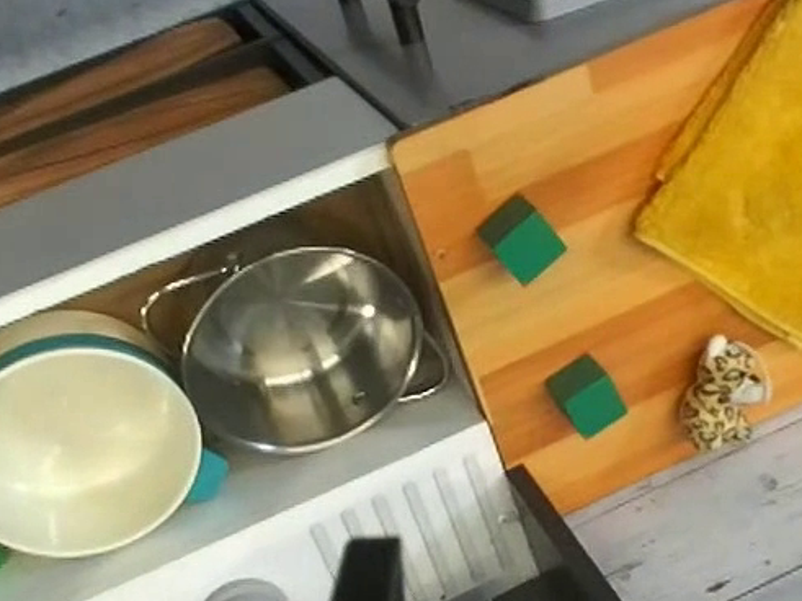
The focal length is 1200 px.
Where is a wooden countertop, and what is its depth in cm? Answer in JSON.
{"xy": [474, 307], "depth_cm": 61.2}
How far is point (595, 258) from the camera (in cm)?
62.3
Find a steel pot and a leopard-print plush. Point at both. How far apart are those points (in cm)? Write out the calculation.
Steel pot: at (301, 348), depth ≈ 66.3 cm
Leopard-print plush: at (717, 409), depth ≈ 67.8 cm
Offset across the image ≈ 23.5 cm
Depth offset = 67.8 − 66.3 = 1.5 cm
Distance = √(offset across the image² + depth offset²) = √(23.5² + 1.5²) = 23.5 cm
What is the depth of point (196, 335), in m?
0.610
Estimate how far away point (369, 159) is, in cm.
58.0
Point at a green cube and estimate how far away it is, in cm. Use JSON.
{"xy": [585, 394], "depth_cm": 64.2}
